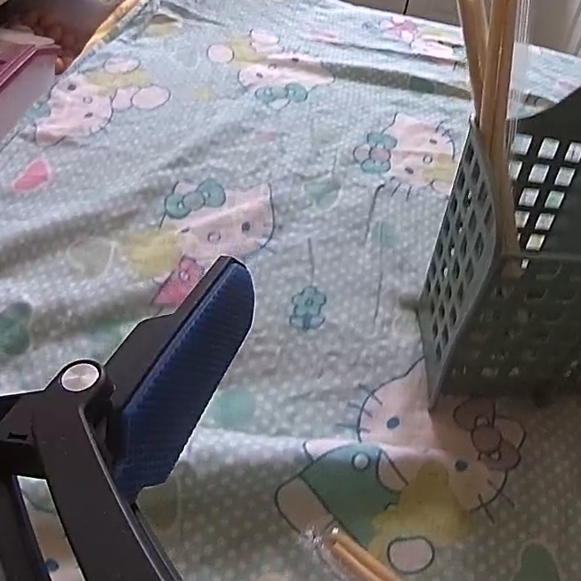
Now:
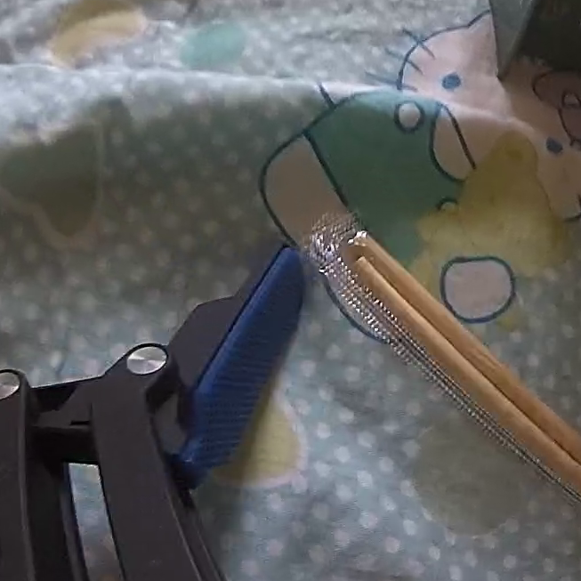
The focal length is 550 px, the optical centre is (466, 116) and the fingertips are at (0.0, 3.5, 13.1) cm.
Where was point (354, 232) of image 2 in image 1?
[332, 528]
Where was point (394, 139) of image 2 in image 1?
[353, 475]
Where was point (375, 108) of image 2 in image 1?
[340, 459]
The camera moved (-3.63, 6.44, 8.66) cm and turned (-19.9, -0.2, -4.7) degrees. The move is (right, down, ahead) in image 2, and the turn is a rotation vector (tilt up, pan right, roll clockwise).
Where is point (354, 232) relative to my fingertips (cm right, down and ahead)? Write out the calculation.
In image 1: (332, 528)
Lens distortion: too large to triangulate
Depth: about 13.0 cm
Right of the camera = (x - centre x) * depth / focal length = (354 - 466) * 13.0 / 550 = -2.6 cm
Down from the camera = (y - centre y) * depth / focal length = (232 - 116) * 13.0 / 550 = 2.7 cm
From the fingertips = (right, down, depth) - fingertips = (-2.6, 2.7, 13.0) - (0.0, 3.5, 13.1) = (-2.6, -0.8, -0.1) cm
Between the fingers? maybe
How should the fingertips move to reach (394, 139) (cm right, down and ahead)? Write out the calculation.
In image 1: (353, 475)
Lens distortion: too large to triangulate
Depth: about 13.8 cm
Right of the camera = (x - centre x) * depth / focal length = (394 - 466) * 13.8 / 550 = -1.8 cm
Down from the camera = (y - centre y) * depth / focal length = (139 - 116) * 13.8 / 550 = 0.6 cm
From the fingertips = (right, down, depth) - fingertips = (-1.8, 0.6, 13.8) - (0.0, 3.5, 13.1) = (-1.8, -2.9, 0.7) cm
Between the fingers? no
